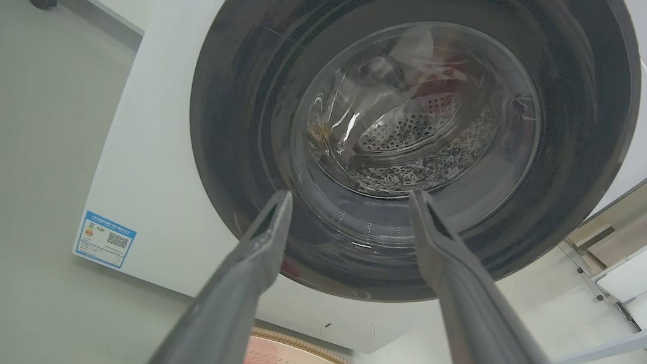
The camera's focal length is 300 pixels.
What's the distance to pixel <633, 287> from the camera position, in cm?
226.6 centimeters
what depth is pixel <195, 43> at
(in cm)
28.2 centimeters
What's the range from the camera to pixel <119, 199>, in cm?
39.9 centimeters
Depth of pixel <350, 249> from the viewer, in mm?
418 millimeters
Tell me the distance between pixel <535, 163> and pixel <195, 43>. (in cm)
38.9 centimeters
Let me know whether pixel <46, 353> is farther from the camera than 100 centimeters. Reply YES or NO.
NO
